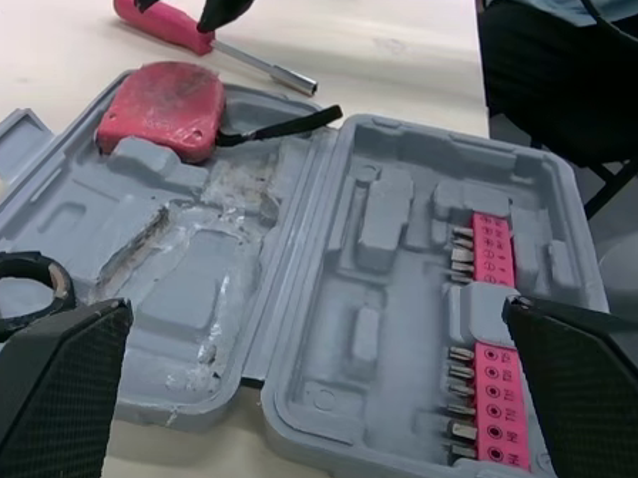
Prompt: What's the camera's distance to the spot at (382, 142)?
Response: About 30.6 cm

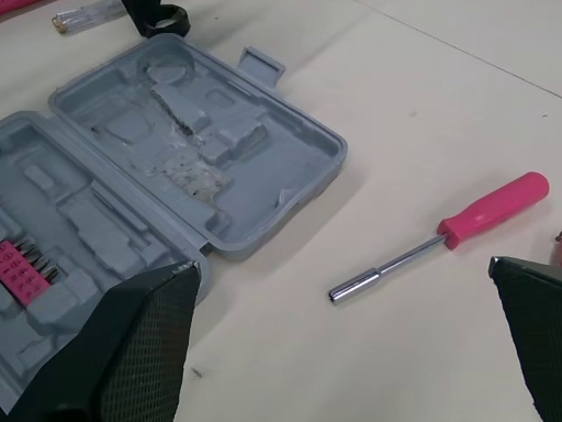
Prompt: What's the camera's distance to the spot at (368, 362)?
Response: About 24.9 cm

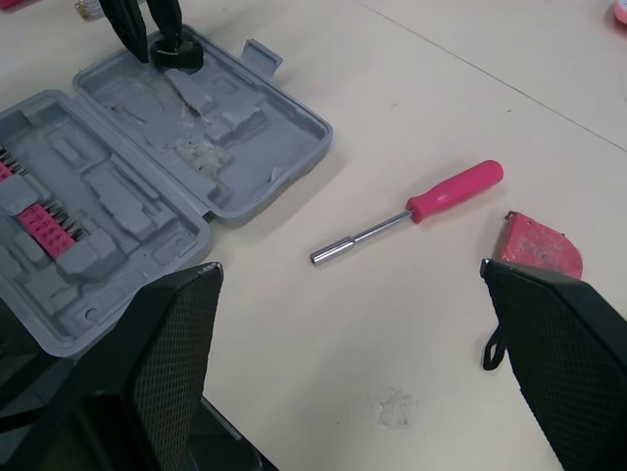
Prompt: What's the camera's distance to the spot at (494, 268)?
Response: About 9.6 cm

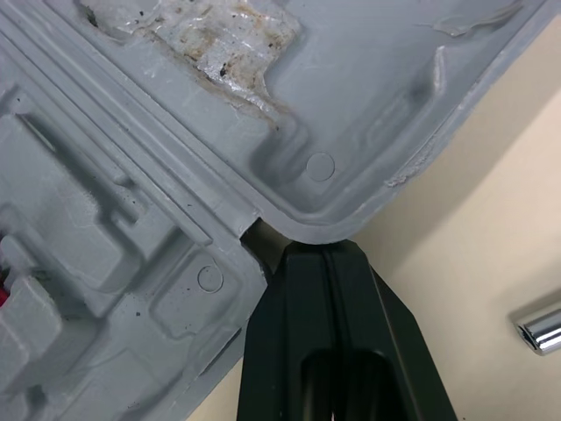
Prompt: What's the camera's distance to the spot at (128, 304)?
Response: About 11.1 cm

